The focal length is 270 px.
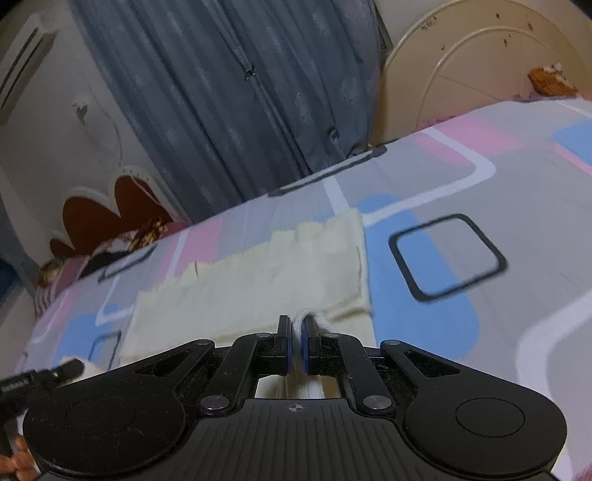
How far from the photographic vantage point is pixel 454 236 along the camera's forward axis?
10.38 inches

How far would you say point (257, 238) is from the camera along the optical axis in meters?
0.439

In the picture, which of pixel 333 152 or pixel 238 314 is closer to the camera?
pixel 238 314

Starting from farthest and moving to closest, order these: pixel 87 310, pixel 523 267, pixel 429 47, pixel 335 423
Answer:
pixel 429 47
pixel 87 310
pixel 523 267
pixel 335 423

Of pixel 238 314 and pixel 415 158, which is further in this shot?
pixel 415 158

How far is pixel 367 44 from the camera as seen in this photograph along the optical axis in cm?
88.4

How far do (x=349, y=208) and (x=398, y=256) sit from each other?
0.132 metres

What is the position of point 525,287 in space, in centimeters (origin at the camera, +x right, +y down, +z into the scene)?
(20.6, 2.9, 18.1)

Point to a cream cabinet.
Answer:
[463, 74]

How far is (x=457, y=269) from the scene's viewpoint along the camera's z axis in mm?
234

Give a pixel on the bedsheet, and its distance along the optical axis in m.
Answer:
(481,185), 0.293 m

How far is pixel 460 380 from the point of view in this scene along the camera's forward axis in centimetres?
5.9

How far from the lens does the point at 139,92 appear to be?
1.029 meters

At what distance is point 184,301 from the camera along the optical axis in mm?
391

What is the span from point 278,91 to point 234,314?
1111mm

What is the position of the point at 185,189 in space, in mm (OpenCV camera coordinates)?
(-589, -356, 1386)

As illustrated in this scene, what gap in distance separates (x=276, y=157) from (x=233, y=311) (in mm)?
1142

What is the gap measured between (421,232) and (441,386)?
265 mm

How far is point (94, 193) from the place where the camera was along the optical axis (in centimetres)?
142.9
